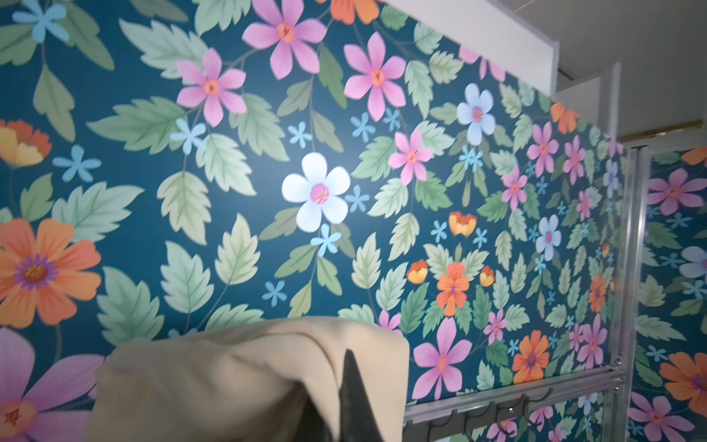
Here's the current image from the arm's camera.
From the camera's viewpoint, the farther of pixel (89,72) and pixel (464,318) is pixel (464,318).
The distance between the camera and pixel (152,156) comes out to 24 cm.
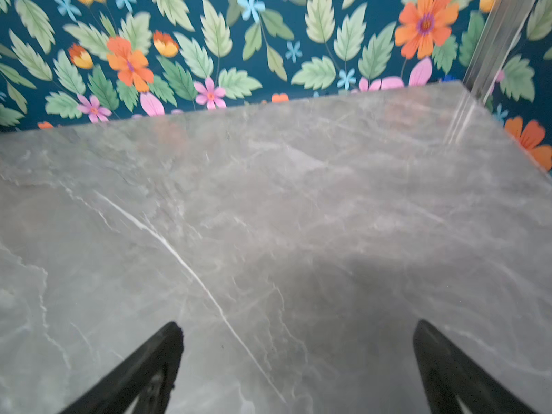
From the camera's viewpoint, the farther of pixel (275,30) and pixel (240,235) is pixel (275,30).
The distance between the camera and pixel (34,41) comes out to 41 cm.
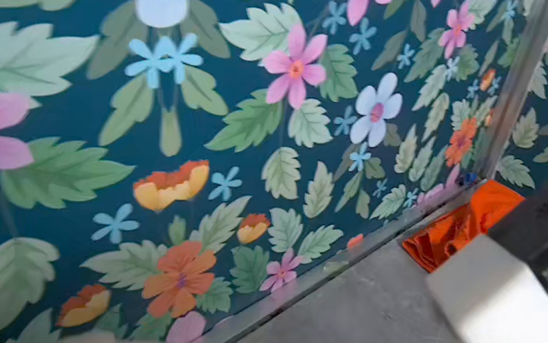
From the camera's viewpoint, the farther of pixel (286,33) and pixel (30,12) is pixel (286,33).
The distance between the camera and pixel (241,5) comes out to 37 cm.
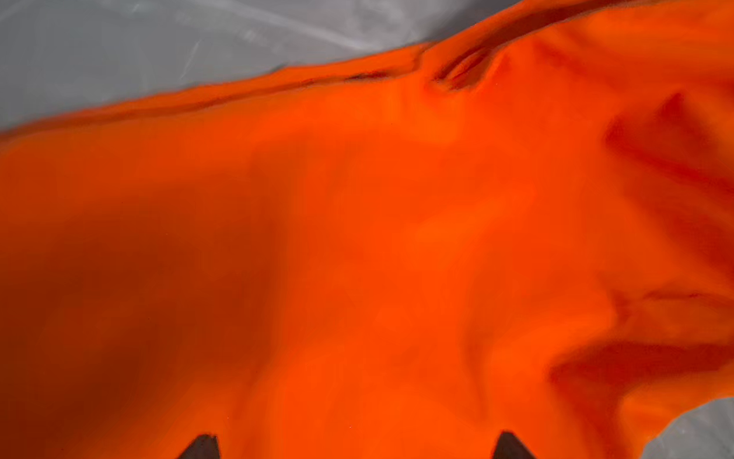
From the camera's viewpoint, the farther of pixel (668,288) and pixel (371,416) is pixel (668,288).
The distance between the camera and pixel (370,40) comes out to 27 cm.
